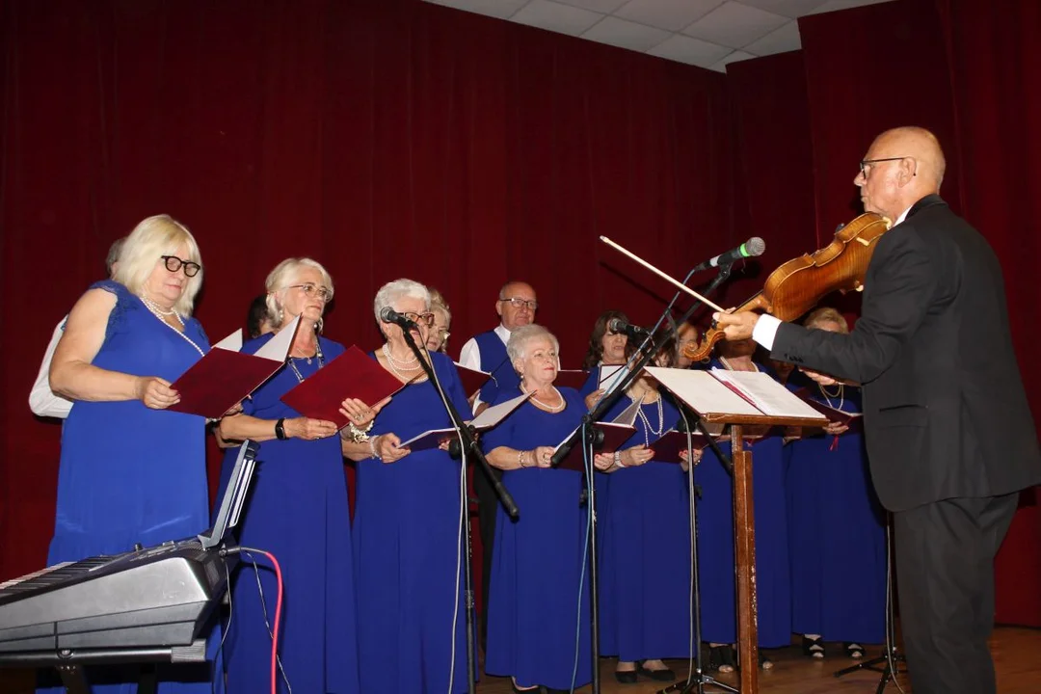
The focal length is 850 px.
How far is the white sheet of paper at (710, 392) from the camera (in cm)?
246.3
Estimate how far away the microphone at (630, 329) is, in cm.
293.9
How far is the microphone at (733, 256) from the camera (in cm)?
256.4
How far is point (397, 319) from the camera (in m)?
2.85
